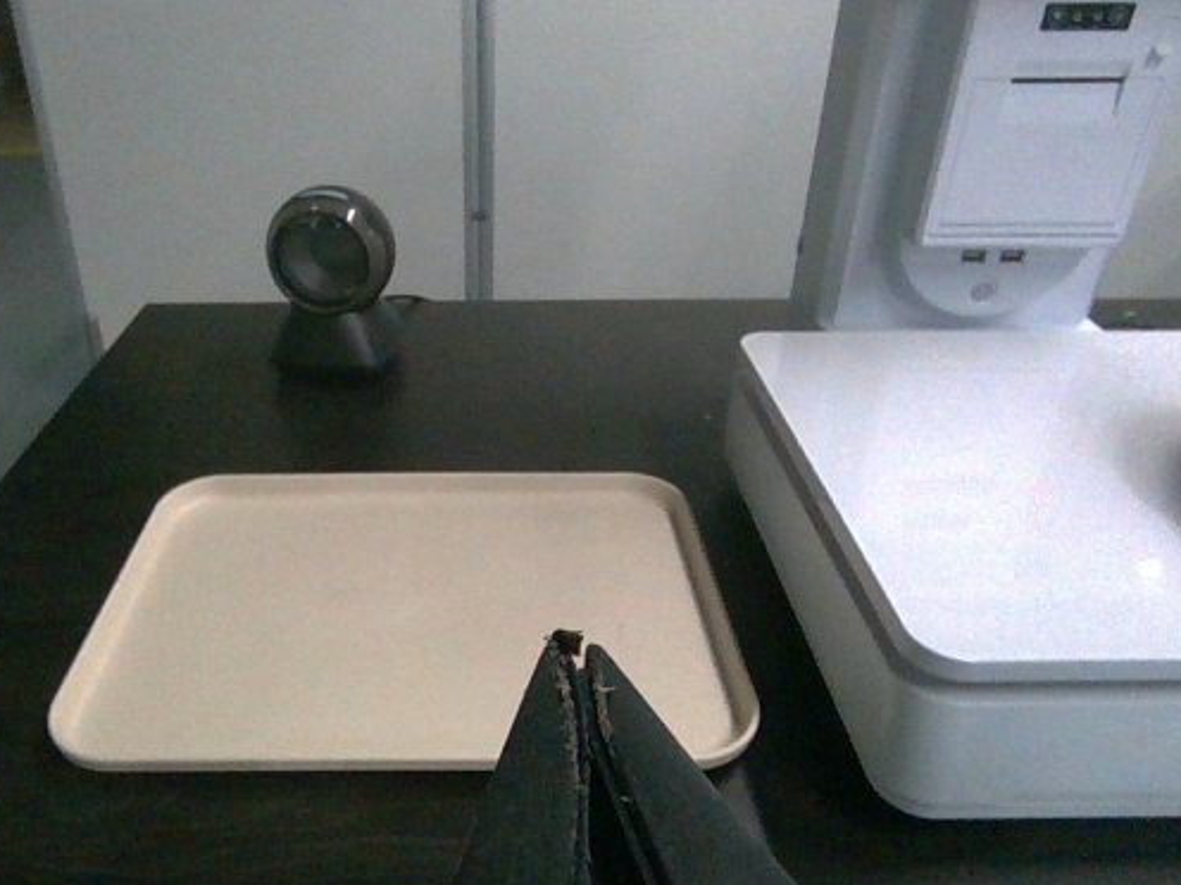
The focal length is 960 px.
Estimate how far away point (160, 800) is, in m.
0.38
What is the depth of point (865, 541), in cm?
37.7
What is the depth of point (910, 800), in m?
0.35
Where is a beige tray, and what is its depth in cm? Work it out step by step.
Location: (358, 622)
Endpoints: (93, 623), (724, 618)
Span in the image = sqrt((724 - 93)^2 + (623 - 618)^2) = 631 px
True span ≈ 30.1 cm
Distance = focal length * true span / span in the image = 960 * 30.1 / 631 = 45.8 cm
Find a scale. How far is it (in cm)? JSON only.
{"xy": [977, 189], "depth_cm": 55.0}
